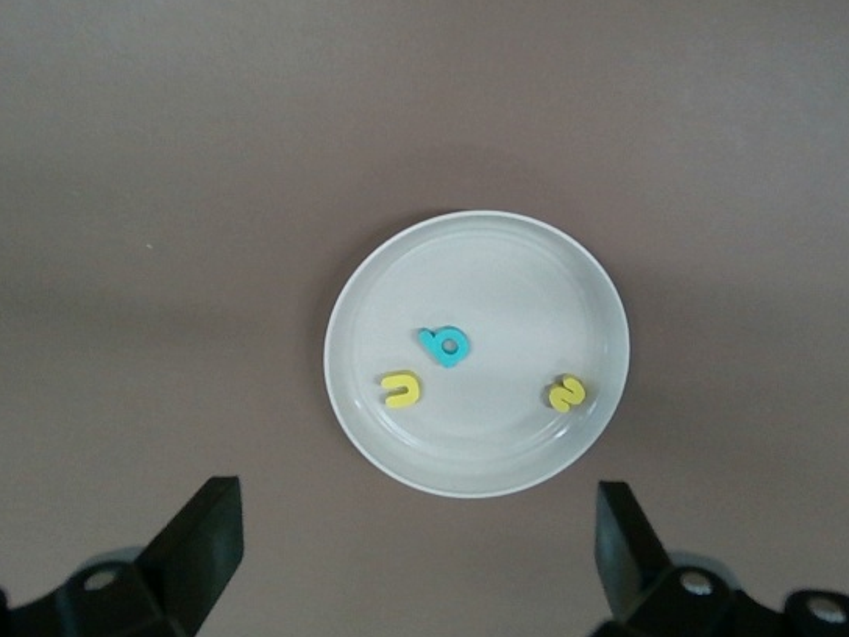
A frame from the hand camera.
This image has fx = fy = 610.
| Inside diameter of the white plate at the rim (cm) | 18.9 |
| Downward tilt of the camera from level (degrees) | 73 |
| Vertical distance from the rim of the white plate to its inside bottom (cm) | 2.0 |
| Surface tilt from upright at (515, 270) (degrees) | 82 |
